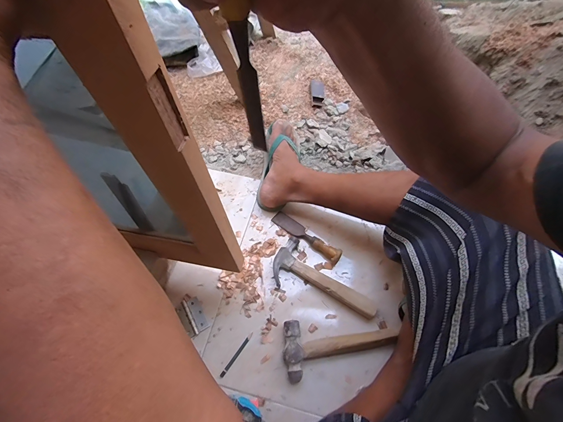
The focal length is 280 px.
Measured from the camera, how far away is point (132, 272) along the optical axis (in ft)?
0.511

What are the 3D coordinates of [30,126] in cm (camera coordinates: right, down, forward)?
(-14.5, -4.9, 16.2)

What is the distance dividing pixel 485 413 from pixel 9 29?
47.1cm

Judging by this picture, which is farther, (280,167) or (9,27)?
(280,167)

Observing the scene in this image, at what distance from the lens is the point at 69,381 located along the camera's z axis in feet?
0.360

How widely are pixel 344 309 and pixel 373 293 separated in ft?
0.255

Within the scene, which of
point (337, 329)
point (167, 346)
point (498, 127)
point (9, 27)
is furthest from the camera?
point (337, 329)

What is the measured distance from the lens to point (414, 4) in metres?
0.185

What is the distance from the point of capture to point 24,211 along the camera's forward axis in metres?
0.133

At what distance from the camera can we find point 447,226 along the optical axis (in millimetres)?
523

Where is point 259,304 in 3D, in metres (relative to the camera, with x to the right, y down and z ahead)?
(-0.049, 0.210, 0.634)

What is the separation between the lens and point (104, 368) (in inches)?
4.62

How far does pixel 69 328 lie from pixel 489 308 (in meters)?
0.541

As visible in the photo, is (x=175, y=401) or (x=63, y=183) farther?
(x=63, y=183)

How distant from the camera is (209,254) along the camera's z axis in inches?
20.78

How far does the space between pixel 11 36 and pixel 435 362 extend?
590 mm

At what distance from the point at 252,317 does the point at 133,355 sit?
1.708 feet

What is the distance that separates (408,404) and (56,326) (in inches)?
18.52

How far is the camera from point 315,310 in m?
0.633

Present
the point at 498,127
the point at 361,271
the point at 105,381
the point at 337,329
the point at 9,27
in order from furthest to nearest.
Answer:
the point at 361,271 → the point at 337,329 → the point at 498,127 → the point at 9,27 → the point at 105,381

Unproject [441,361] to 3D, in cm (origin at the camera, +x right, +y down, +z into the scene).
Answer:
(24.4, 23.0, 42.8)

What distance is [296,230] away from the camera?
0.712m

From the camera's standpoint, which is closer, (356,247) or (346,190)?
(346,190)
